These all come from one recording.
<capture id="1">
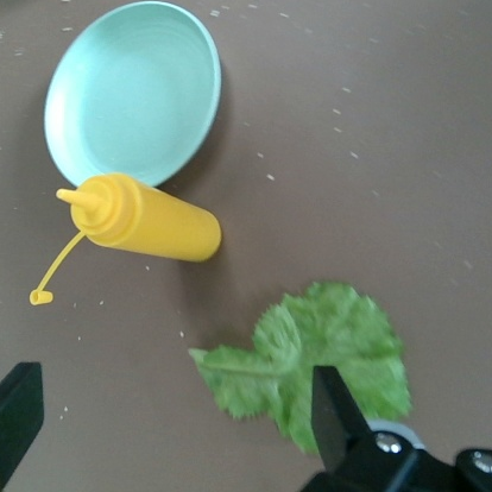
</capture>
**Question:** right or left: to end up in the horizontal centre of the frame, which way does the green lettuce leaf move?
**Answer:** Left.

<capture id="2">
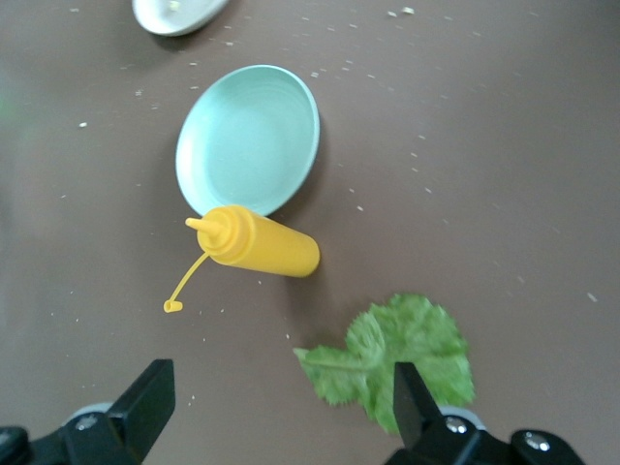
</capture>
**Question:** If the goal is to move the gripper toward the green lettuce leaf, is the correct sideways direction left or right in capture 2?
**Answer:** Right.

